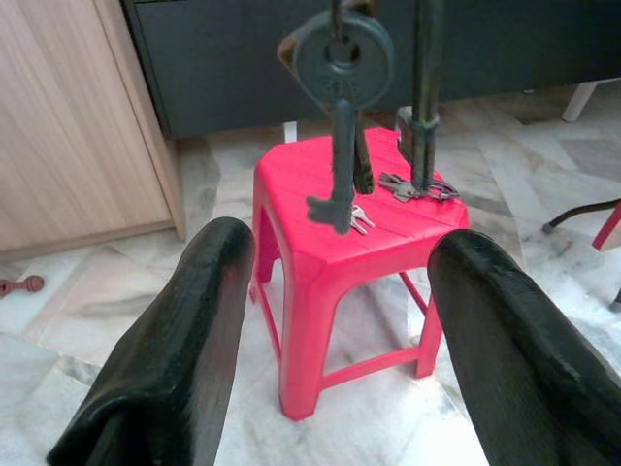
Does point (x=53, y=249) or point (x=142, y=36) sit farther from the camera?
point (x=53, y=249)
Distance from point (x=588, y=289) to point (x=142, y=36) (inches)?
about 49.6 inches
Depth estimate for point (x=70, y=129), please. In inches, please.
about 31.4 inches
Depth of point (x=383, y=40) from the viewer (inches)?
about 3.3 inches
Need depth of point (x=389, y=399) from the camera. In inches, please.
about 32.2 inches
